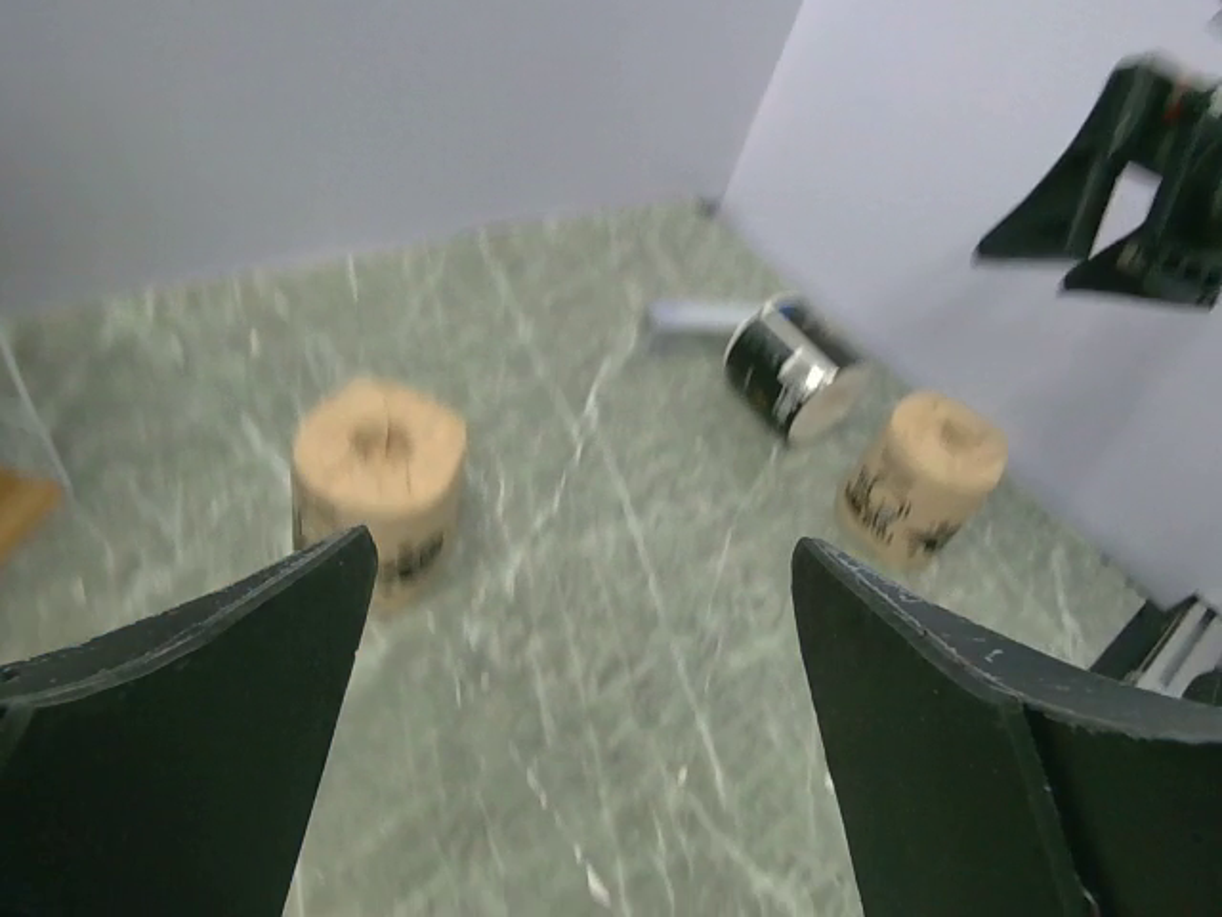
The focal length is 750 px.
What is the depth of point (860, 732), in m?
0.108
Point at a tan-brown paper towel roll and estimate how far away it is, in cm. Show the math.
Position in the image: (379, 449)
Edge pixels: (292, 482), (457, 504)
Size in pixels = sqrt((457 - 292)**2 + (504 - 482)**2) = 166 px
Physical size ~ 9.7 cm
Depth = focal length * physical size / size in pixels = 750 * 9.7 / 166 = 43.8 cm
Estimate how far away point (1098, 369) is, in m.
0.725
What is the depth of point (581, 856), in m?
0.437
